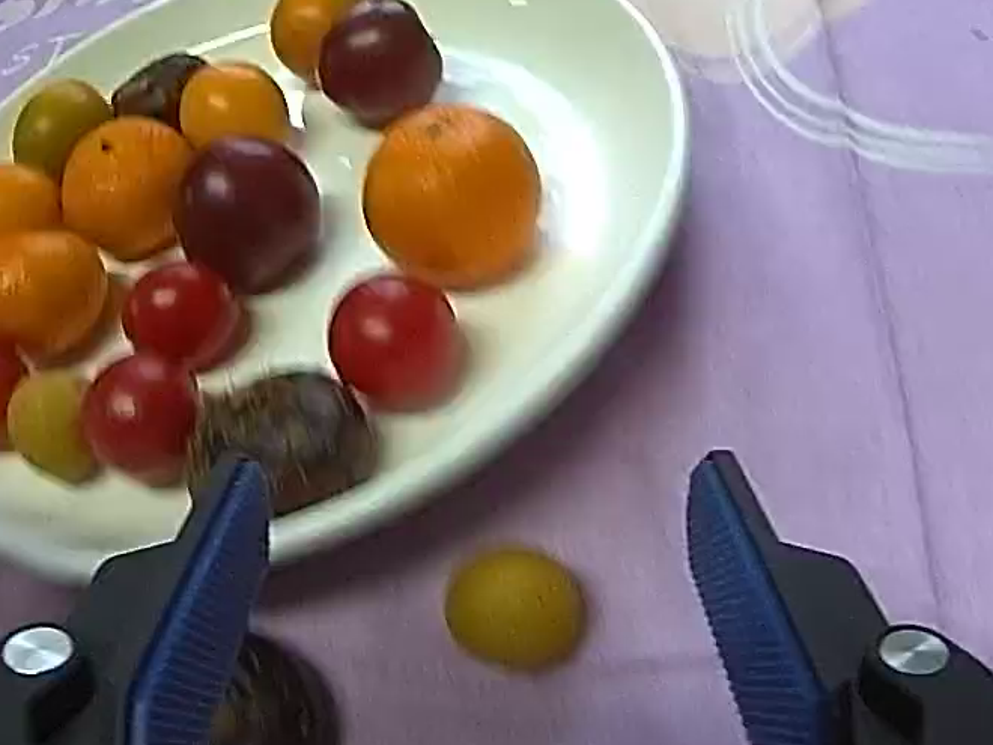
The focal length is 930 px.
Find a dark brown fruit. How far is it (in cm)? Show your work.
Pixel: (379, 63)
Opposite edges: (340, 104), (422, 22)
Span in pixels = sqrt((422 - 340)^2 + (104 - 22)^2) = 116 px
Actual span ≈ 3.6 cm
Depth = focal length * actual span / span in pixels = 930 * 3.6 / 116 = 28.9 cm
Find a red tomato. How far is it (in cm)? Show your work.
Pixel: (396, 342)
Opposite edges: (395, 274), (395, 410)
Span in pixels = 410 - 274 = 136 px
Actual span ≈ 3.0 cm
Depth = focal length * actual span / span in pixels = 930 * 3.0 / 136 = 20.5 cm
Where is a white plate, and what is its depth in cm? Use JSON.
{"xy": [537, 42], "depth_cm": 29.1}
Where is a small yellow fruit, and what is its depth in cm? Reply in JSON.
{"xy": [513, 607], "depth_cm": 16.3}
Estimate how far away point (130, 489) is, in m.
0.21
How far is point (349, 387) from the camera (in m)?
0.20
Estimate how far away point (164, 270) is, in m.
0.23
